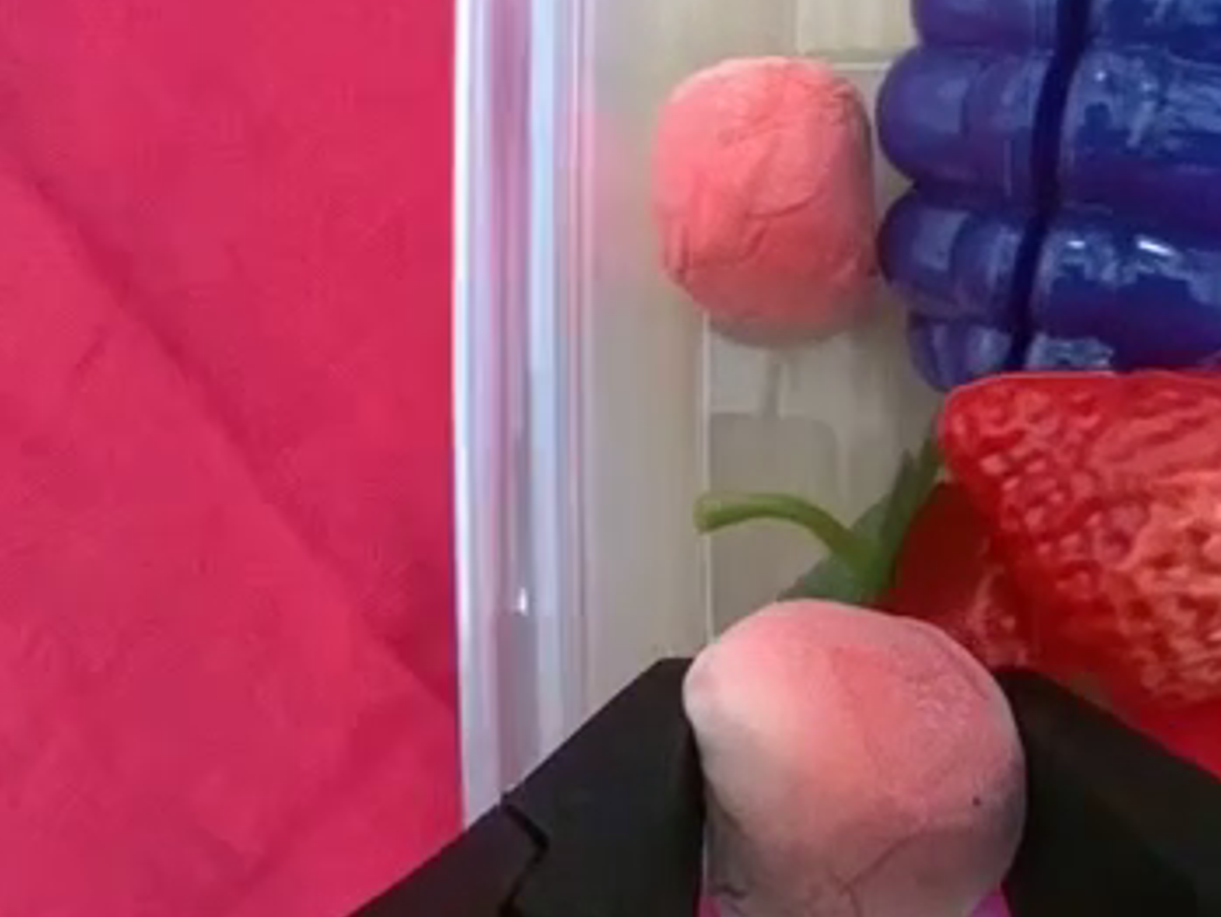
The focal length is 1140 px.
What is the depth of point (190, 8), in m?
0.136
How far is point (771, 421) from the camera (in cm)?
14.2
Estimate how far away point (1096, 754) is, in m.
0.084
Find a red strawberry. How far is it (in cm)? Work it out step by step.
Pixel: (1149, 481)
Edge pixels: (1138, 372), (1138, 701)
Size in the image = 701 − 372 = 329 px
Real size ≈ 2.9 cm
Distance from the camera = focal length × real size ÷ size in the image = 1140 × 2.9 ÷ 329 = 10.0 cm
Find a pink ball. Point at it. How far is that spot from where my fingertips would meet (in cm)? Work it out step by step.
Where the fingertips would meet: pixel (862, 726), depth ≈ 11.0 cm
Pink ball: pixel (760, 127), depth ≈ 11.9 cm
Ahead = object depth − fingertip depth = 11.9 − 11.0 = 0.9 cm
Right of the fingertips ≈ -1.0 cm
Down from the fingertips ≈ -6.1 cm
Total distance = √(ahead² + right² + down²) = √(0.9² + (-1.0)² + (-6.1)²) = 6.2 cm
